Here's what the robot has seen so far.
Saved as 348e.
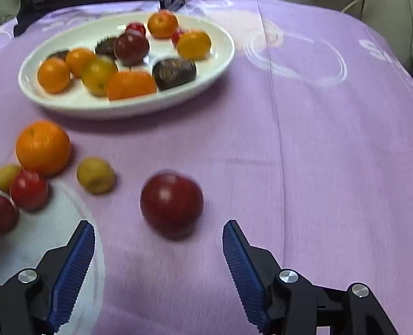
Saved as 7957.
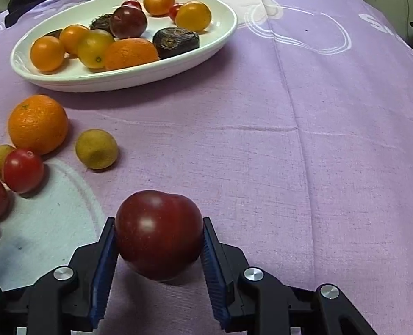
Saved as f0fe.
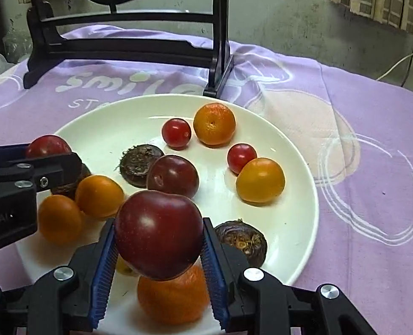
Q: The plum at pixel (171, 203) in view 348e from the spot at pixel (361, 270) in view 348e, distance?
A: That's roughly 13.9 centimetres.
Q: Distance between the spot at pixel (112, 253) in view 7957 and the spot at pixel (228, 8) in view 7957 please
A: It's about 28.2 centimetres.
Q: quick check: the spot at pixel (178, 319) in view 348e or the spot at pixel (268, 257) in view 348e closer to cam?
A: That would be the spot at pixel (268, 257) in view 348e.
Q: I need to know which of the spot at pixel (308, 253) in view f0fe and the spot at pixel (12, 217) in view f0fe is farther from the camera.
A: The spot at pixel (308, 253) in view f0fe.
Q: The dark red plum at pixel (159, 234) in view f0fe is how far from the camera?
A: About 9.4 centimetres from the camera.
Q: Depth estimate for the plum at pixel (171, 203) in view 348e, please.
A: Estimated at 14.5 centimetres.
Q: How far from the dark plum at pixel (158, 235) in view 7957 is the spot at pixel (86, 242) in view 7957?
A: My estimate is 6.2 centimetres.
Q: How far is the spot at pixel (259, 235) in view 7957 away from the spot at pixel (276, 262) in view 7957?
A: My estimate is 1.8 centimetres.
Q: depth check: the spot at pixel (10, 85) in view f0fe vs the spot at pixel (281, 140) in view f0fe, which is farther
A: The spot at pixel (10, 85) in view f0fe, by depth.
